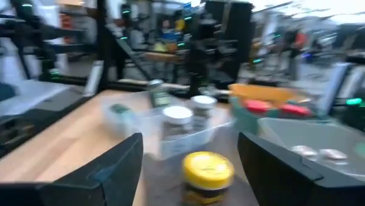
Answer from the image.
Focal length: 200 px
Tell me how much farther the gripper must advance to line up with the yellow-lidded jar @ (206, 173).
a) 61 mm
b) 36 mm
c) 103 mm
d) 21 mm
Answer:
a
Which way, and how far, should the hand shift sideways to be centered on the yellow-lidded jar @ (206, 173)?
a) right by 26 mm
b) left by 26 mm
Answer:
a
